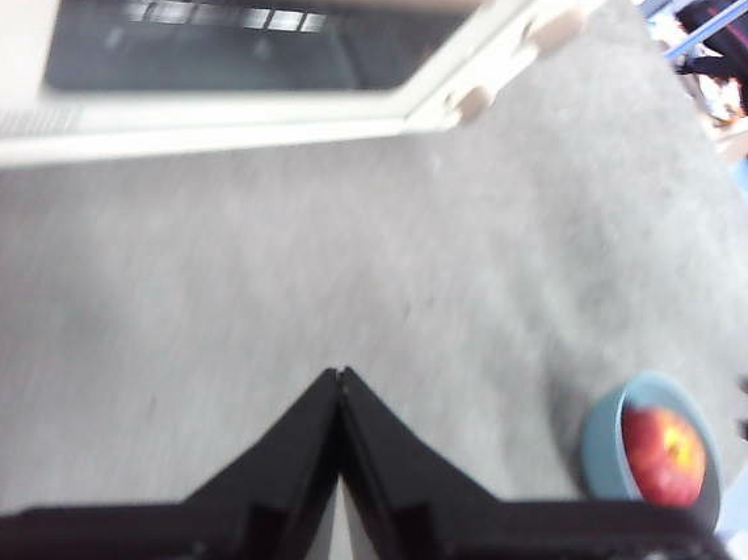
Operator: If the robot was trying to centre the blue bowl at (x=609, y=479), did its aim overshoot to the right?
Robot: no
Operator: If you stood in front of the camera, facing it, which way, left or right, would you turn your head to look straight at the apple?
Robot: left
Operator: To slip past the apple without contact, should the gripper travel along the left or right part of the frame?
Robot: left
